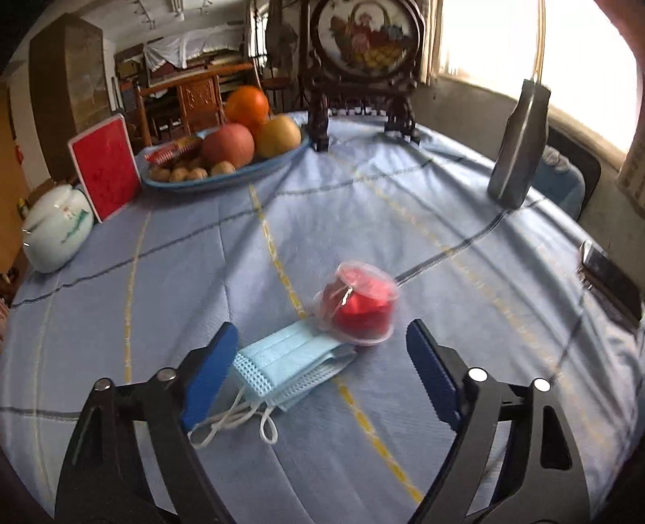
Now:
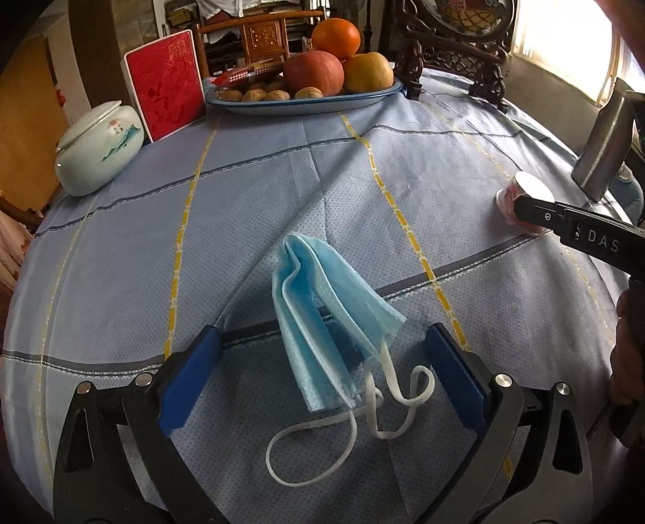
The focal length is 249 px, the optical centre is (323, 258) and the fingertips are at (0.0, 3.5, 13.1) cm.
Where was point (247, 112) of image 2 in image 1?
[174, 191]
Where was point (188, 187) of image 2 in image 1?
[130, 269]
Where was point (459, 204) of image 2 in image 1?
[343, 256]
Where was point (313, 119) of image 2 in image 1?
[226, 193]
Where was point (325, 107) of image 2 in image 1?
[235, 181]
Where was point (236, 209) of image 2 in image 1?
[166, 288]
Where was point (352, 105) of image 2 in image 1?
[260, 173]
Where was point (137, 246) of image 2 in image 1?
[97, 320]
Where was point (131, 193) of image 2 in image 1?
[87, 273]
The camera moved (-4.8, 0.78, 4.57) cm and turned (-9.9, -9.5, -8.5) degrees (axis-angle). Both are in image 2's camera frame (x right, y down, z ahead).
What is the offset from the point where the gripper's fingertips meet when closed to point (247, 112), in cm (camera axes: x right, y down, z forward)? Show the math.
Match in image 1: (174, 191)
Lens distortion: too large to triangulate
Estimated depth ≈ 25.9 cm
Right of the camera ≈ -9.4 cm
Down from the camera ≈ -18.0 cm
From the fingertips = (right, down, depth) - fingertips = (-9.4, -18.0, 25.9) - (0.0, 3.5, 13.1) = (-9.4, -21.5, 12.8) cm
Between the fingers? no
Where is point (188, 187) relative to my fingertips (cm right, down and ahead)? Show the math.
Match in image 1: (130, 269)
Lens distortion: too large to triangulate
Estimated depth ≈ 18.7 cm
Right of the camera ≈ -11.7 cm
Down from the camera ≈ -6.2 cm
From the fingertips = (right, down, depth) - fingertips = (-11.7, -6.2, 18.7) - (0.0, 3.5, 13.1) = (-11.7, -9.7, 5.6) cm
Between the fingers? no
